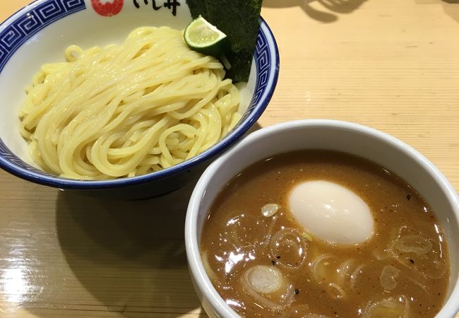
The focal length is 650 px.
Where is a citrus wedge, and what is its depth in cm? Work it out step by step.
Position in the image: (205, 37)
Endpoints: (187, 26), (225, 50)
Size in pixels = √((225 - 187)² + (50 - 26)²) = 45 px
Real size ≈ 3.6 cm
Depth = focal length × real size / size in pixels = 650 × 3.6 / 45 = 52.0 cm
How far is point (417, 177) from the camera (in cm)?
39.7
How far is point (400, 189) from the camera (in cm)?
40.6
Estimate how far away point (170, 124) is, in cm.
49.5
